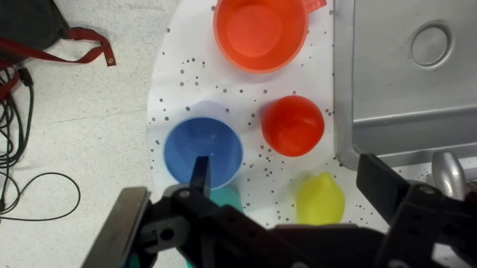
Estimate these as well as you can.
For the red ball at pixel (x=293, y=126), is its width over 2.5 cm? Yep.
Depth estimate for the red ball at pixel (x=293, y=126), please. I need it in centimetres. Approximately 19.3 cm.
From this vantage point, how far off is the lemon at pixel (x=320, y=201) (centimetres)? Approximately 21.1 cm.
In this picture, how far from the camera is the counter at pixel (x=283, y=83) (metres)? Approximately 0.216 m.
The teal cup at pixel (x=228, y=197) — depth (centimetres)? Approximately 22.2 cm.
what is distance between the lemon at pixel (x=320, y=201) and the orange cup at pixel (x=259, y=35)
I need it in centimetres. Approximately 13.4 cm.
